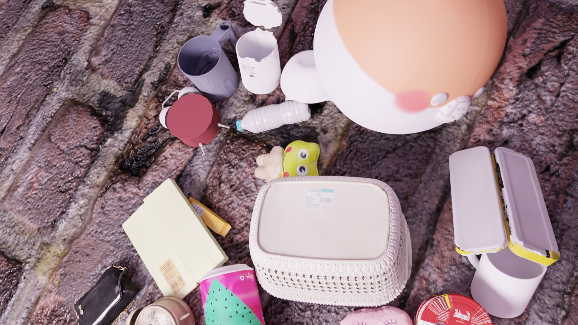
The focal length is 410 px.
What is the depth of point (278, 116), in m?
0.733
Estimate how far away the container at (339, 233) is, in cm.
62.1
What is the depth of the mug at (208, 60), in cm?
78.1
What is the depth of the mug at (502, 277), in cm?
57.8
